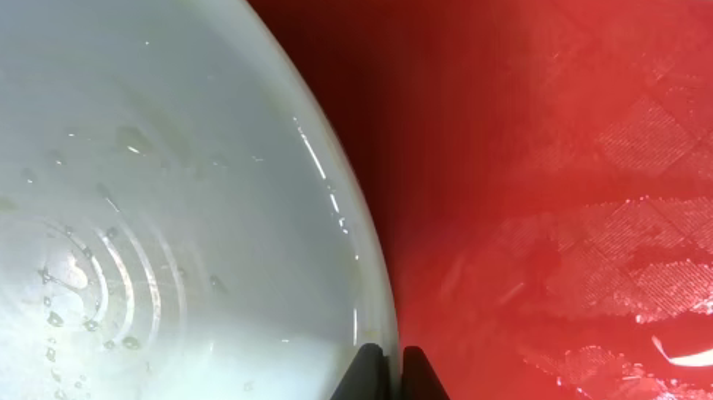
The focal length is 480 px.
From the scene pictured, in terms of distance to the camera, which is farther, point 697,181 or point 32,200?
point 32,200

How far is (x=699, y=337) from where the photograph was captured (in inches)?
3.40

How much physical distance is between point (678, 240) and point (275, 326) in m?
0.082

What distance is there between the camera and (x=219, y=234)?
101 millimetres

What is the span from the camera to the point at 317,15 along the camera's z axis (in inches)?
3.32

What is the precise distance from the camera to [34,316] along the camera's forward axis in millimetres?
122

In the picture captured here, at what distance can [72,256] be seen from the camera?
11.2cm

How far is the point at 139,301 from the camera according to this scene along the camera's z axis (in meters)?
0.112

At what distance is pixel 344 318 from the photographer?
101 mm

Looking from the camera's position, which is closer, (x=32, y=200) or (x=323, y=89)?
(x=323, y=89)

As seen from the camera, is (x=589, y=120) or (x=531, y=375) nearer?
(x=589, y=120)

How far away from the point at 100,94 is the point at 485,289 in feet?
0.283

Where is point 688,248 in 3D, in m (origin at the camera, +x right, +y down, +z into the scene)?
(0.060, 0.009, 0.081)

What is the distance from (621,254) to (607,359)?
24 millimetres

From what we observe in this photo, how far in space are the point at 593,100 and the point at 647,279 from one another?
0.036m

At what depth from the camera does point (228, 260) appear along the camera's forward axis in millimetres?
103

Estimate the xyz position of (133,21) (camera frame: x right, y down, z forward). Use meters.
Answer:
(-0.041, -0.033, 0.090)

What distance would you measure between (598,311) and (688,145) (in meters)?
0.036

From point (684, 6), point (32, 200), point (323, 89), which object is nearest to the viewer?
point (684, 6)

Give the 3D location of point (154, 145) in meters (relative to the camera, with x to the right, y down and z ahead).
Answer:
(-0.040, -0.011, 0.098)

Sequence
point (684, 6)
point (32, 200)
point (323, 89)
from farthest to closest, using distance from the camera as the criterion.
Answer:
1. point (32, 200)
2. point (323, 89)
3. point (684, 6)

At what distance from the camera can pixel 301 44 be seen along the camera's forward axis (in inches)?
3.43

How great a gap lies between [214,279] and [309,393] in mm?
34
